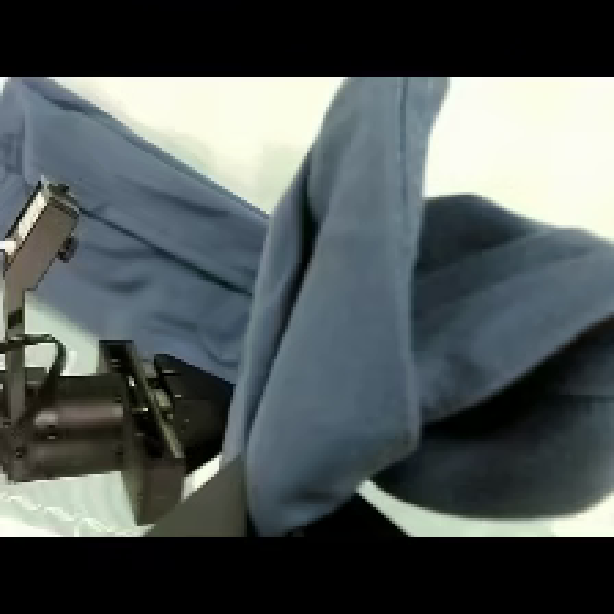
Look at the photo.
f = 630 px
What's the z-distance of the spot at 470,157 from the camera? I'd say 43.2 cm.
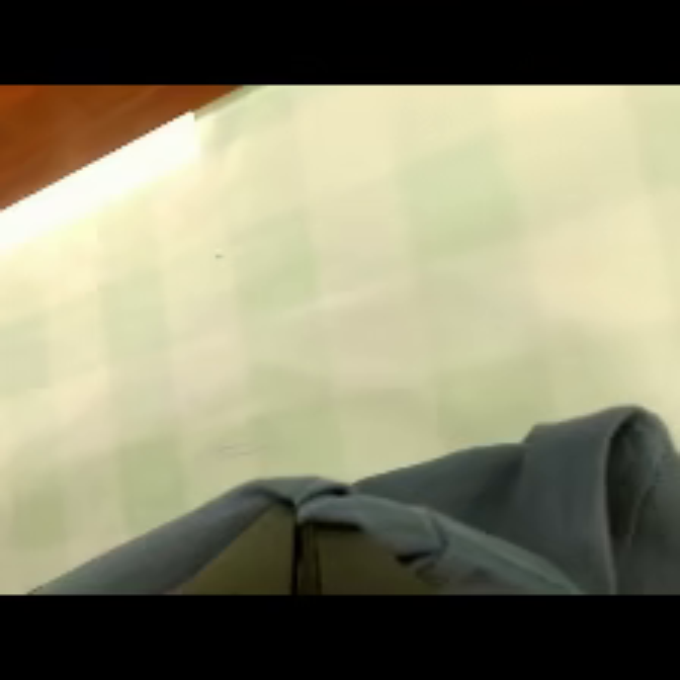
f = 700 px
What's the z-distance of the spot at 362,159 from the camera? I'd say 27.2 cm.
